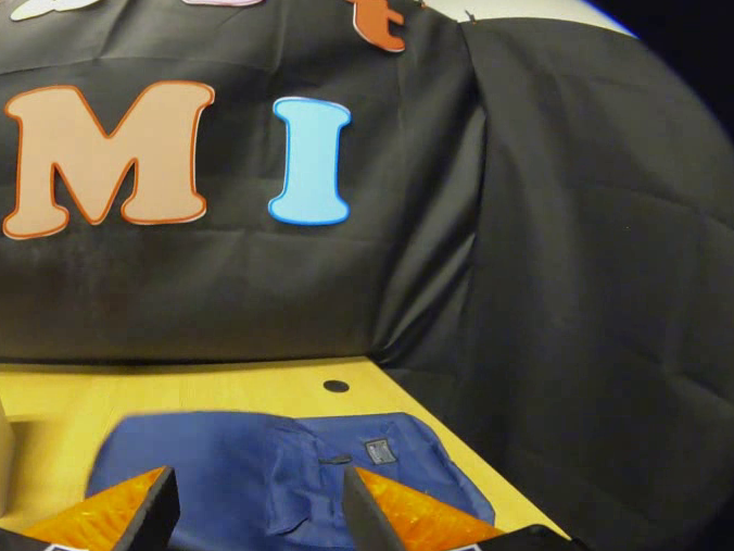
Which one is more in the foreground, the spot at pixel (554, 335) or the yellow table @ (61, 407)?
[A] the spot at pixel (554, 335)
[B] the yellow table @ (61, 407)
B
Ranking the spot at pixel (21, 150) and the spot at pixel (210, 347) by distance from the camera, which comes out farther?
[A] the spot at pixel (210, 347)
[B] the spot at pixel (21, 150)
A
From where this photo was taken, how far away is the spot at pixel (469, 358)?
[A] 1.005 m
[B] 0.514 m
[C] 0.263 m
A
depth from camera for the spot at pixel (366, 377)
[A] 0.997 m
[B] 0.691 m
[C] 1.440 m
B
